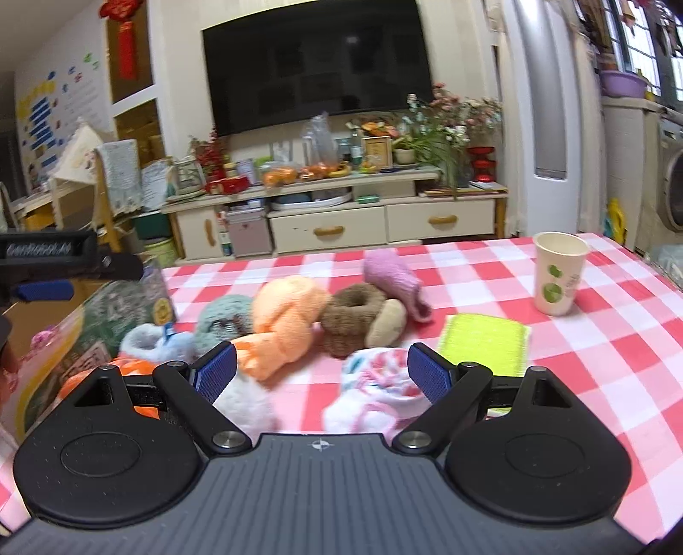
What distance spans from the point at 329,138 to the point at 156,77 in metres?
1.18

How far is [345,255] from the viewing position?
1.760 feet

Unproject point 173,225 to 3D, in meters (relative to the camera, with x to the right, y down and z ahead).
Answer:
(-0.805, -0.238, 1.550)

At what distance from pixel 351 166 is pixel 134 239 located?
1.38m

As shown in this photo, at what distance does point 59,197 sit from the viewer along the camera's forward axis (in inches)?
46.92

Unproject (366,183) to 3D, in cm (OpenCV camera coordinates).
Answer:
(18.1, -37.5, 133.2)

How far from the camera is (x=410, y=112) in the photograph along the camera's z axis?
55.22 inches

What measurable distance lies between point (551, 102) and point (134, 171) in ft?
7.09

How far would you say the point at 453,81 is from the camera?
1328mm

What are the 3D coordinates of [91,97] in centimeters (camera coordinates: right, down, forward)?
(-164.7, -122.1, 153.1)

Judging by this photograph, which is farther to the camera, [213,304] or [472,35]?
[472,35]

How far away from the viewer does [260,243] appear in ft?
4.84

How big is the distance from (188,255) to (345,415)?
160.0 cm

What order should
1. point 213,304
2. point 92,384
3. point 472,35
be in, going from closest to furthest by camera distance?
point 92,384 → point 213,304 → point 472,35

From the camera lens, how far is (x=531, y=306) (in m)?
0.31

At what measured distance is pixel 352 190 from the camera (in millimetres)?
1422

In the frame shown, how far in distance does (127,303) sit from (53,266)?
9.09 inches

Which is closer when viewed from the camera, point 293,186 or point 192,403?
point 192,403

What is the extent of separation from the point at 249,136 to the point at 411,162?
0.86 metres

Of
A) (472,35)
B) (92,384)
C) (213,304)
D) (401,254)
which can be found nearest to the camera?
(92,384)

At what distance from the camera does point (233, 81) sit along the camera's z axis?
140.9 cm

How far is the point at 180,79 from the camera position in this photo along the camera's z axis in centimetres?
146.7
